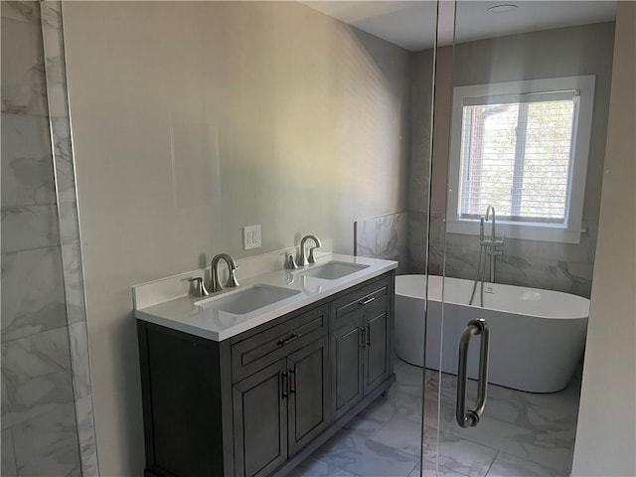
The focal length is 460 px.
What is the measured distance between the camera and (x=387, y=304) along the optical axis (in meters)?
2.84

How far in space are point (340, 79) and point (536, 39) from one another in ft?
3.90

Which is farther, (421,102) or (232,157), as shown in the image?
(421,102)

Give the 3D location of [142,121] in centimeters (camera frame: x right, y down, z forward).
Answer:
(-72, -48, 192)

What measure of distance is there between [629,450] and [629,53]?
109 cm

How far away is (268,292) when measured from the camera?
2.38 meters

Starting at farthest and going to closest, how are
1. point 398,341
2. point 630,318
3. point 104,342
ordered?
point 398,341, point 104,342, point 630,318

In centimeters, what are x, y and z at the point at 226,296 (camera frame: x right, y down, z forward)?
(-45, 28, 225)

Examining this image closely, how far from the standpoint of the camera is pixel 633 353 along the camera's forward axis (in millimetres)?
1276

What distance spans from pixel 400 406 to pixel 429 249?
996mm

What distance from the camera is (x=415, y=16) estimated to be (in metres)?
2.91

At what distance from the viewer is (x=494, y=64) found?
8.36ft

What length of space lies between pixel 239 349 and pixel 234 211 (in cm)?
86

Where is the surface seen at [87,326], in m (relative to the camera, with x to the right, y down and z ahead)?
(-0.89, 0.34, 1.79)

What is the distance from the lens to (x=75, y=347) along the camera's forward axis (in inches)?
69.8

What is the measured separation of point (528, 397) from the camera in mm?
2227

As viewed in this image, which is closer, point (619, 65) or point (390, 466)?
point (619, 65)

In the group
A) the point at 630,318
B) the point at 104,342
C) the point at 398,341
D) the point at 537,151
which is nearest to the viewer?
the point at 630,318

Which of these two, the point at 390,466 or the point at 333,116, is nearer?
the point at 390,466

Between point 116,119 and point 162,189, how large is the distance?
0.34 m

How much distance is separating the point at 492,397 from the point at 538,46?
5.91 feet

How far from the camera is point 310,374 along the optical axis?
2.22 m

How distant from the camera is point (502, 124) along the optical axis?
2369 mm
